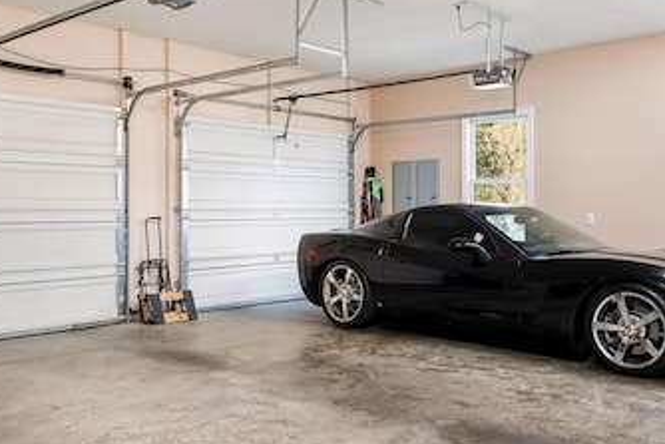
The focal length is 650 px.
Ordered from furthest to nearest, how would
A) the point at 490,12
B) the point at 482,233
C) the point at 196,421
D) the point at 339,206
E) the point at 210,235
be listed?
the point at 339,206 → the point at 210,235 → the point at 490,12 → the point at 482,233 → the point at 196,421

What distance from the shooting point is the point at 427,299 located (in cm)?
535

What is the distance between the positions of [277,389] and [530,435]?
1.55 meters

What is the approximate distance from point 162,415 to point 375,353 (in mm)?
1919

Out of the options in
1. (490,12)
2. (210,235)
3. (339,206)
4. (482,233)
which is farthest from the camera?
(339,206)

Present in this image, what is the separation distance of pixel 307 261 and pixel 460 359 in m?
2.06

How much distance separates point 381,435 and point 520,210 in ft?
9.80

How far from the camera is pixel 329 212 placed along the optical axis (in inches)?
357

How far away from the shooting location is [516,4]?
19.1ft

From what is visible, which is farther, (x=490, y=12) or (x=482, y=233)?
(x=490, y=12)

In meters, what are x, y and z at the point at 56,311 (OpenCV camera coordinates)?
(-2.60, 0.84, 6.23)

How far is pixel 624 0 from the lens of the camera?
565 cm

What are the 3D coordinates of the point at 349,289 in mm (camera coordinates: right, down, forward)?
(162, 625, 6033)

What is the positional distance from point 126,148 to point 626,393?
522cm

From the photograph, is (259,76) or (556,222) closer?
(556,222)

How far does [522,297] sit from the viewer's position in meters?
4.70

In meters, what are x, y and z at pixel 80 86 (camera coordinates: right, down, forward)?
(-2.49, -1.35, 6.50)

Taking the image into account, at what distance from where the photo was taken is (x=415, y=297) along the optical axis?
5.45 m

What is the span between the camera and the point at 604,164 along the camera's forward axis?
23.6ft

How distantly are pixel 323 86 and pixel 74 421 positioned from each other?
6357 mm

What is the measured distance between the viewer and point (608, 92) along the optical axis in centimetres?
713

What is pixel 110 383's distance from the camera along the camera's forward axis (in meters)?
4.23

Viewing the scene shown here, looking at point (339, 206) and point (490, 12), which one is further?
point (339, 206)
